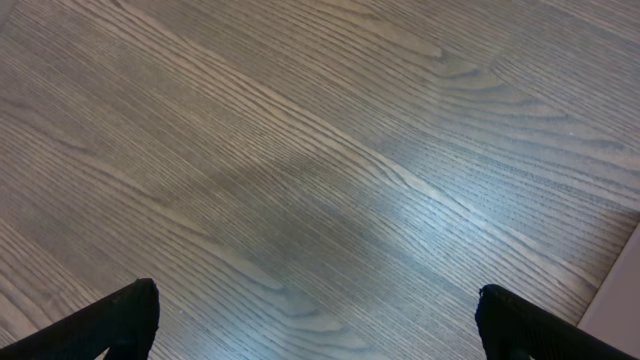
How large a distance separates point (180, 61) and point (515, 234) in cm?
38.7

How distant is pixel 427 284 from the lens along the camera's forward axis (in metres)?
0.307

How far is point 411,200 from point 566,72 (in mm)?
193

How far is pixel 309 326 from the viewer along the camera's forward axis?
316mm

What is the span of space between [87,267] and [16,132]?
0.600ft

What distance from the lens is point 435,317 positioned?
303 mm

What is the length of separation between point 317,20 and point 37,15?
1.112ft

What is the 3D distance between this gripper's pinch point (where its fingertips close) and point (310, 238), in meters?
0.229

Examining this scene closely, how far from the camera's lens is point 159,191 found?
1.138 feet

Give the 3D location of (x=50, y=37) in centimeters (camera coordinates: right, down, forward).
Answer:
(-32.1, -17.0, 38.0)

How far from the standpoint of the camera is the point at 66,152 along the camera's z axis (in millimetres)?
365

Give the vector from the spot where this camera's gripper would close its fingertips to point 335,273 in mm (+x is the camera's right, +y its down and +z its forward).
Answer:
(14, 56, 222)

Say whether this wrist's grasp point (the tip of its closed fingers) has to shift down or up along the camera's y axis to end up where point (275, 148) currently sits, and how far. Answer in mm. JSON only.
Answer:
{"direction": "up", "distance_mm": 67}

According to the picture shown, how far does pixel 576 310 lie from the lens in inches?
11.41

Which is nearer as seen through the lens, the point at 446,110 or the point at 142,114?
the point at 446,110

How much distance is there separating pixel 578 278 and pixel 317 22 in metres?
0.353

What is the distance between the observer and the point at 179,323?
0.332 m

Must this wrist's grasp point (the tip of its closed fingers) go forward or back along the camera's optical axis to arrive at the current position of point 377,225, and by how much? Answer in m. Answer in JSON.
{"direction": "forward", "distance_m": 0.221}

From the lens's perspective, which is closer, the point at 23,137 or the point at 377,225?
the point at 377,225

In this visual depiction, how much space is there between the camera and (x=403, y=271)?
310 millimetres

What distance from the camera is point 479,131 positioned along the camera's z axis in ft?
1.028

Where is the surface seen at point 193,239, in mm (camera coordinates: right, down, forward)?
(-134, 61, 338)

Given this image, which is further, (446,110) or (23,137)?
(23,137)

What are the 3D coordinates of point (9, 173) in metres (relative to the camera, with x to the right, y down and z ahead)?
(-0.360, -0.009, 0.371)

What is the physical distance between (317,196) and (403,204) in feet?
0.277
